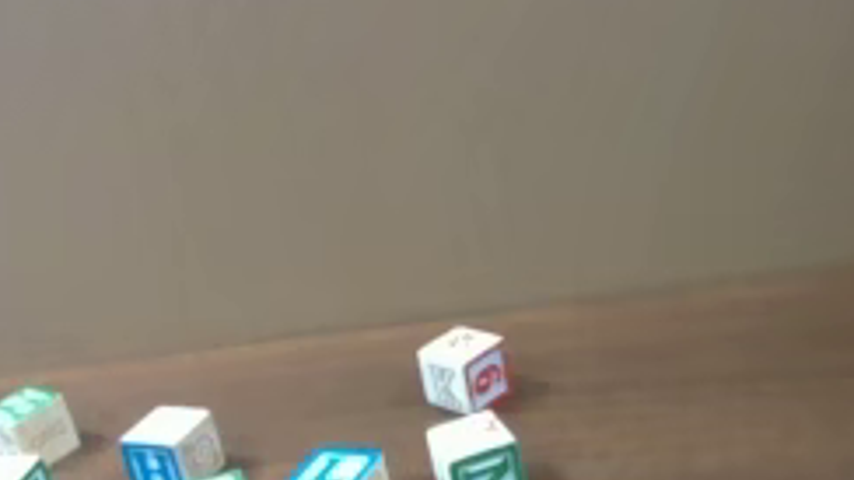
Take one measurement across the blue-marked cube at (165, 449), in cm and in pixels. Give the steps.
Real size ≈ 4.2 cm
Opposite edges: (128, 468), (216, 425)
Apparent size = √((216 - 128)² + (468 - 425)²) = 98 px
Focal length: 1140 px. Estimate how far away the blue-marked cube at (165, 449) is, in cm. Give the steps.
Depth = focal length · real size / apparent size = 1140 · 4.2 / 98 = 48.9 cm
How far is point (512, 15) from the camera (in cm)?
57.3
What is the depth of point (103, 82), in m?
0.589
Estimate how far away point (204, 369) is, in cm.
62.4
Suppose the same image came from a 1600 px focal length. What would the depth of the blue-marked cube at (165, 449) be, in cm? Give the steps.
Depth = focal length · real size / apparent size = 1600 · 4.2 / 98 = 68.6 cm
